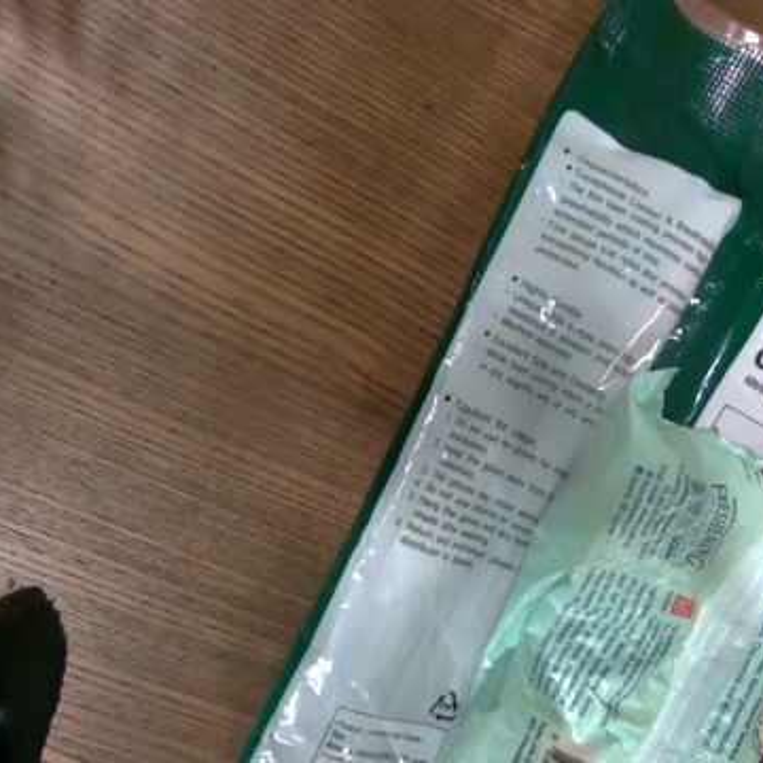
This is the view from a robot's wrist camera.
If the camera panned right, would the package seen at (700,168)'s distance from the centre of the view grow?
No
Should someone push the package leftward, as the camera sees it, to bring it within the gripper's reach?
Yes
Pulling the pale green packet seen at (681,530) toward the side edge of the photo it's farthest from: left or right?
Left
